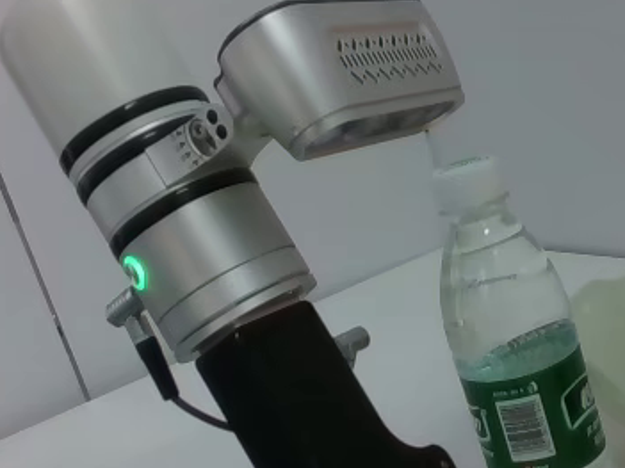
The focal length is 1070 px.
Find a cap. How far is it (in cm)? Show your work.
Pixel: (469, 184)
Edge pixels: (437, 196), (498, 173)
Size in pixels = sqrt((498 - 437)^2 + (196 - 173)^2) = 65 px
Real size ≈ 3.0 cm
Depth = focal length * real size / size in pixels = 1070 * 3.0 / 65 = 49.4 cm
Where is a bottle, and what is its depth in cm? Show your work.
Pixel: (508, 326)
Edge pixels: (454, 362), (573, 326)
Size in pixels = sqrt((573 - 454)^2 + (362 - 326)^2) = 124 px
Real size ≈ 5.8 cm
Depth = focal length * real size / size in pixels = 1070 * 5.8 / 124 = 50.0 cm
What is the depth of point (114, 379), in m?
0.989
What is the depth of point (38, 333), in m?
0.954
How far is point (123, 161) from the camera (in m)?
0.367
